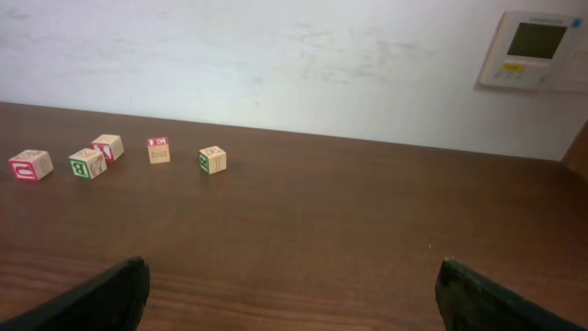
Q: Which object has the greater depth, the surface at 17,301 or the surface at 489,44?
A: The surface at 489,44
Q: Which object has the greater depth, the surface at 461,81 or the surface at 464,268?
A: The surface at 461,81
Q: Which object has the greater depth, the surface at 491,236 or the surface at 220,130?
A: The surface at 220,130
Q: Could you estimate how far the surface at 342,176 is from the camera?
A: 487 mm
